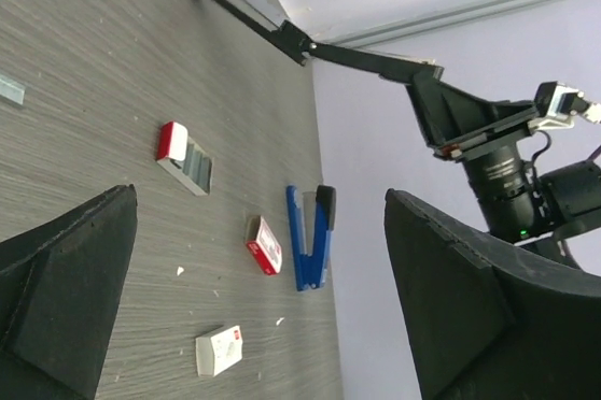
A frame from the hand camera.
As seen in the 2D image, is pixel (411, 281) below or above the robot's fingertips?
below
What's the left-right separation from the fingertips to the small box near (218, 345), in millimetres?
left by 38 mm
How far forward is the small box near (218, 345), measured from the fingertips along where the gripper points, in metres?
0.039 m
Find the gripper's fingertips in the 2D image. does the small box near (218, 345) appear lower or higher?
lower
